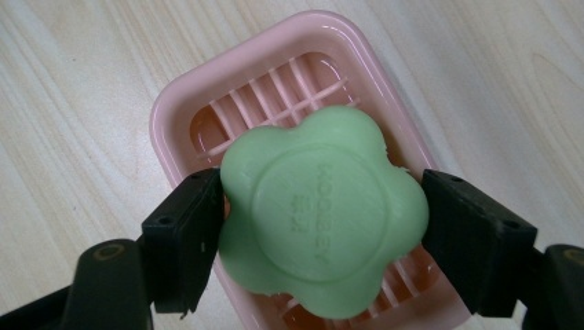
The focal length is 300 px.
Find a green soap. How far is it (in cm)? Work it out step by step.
Pixel: (327, 219)
Opposite edges: (232, 144), (386, 265)
Size in pixels = √((386 − 232)² + (265 − 144)²) = 196 px
True size ≈ 4.8 cm
Distance from the camera = focal length × true size ÷ size in pixels = 300 × 4.8 ÷ 196 = 7.3 cm
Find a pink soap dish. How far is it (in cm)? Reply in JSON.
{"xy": [305, 68], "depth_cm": 11.4}
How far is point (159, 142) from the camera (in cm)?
10.4
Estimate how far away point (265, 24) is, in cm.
13.4
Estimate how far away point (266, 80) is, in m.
0.12
